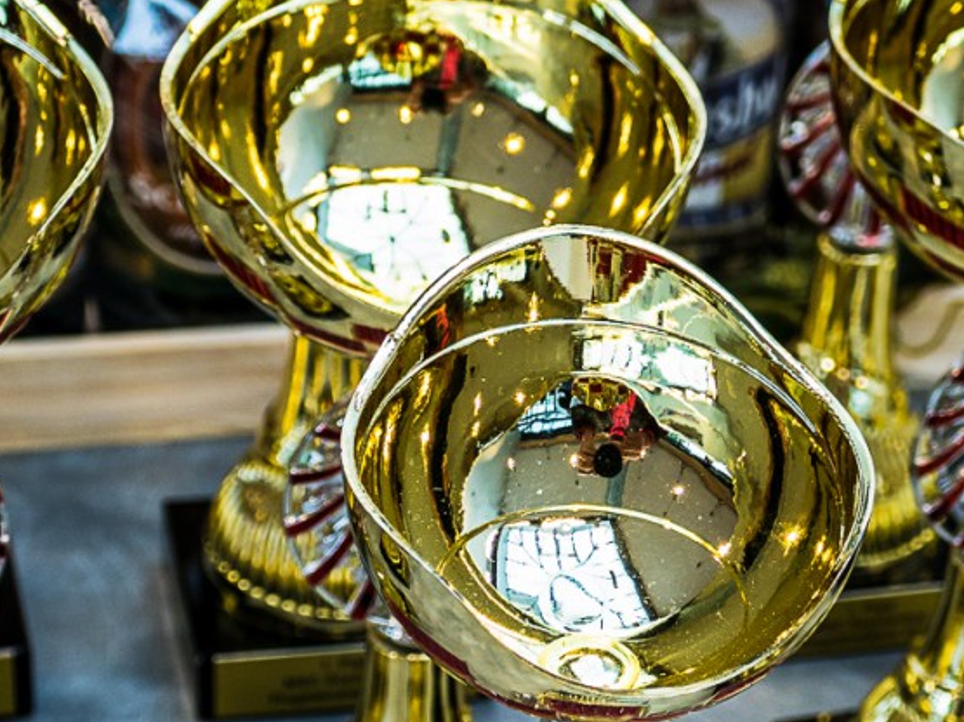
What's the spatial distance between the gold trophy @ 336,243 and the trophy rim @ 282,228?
2.2 centimeters.
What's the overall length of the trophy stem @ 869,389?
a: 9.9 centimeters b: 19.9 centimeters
a: 9.9 centimeters
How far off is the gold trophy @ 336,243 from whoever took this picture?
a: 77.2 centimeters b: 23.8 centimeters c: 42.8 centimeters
a: 77.2 centimeters
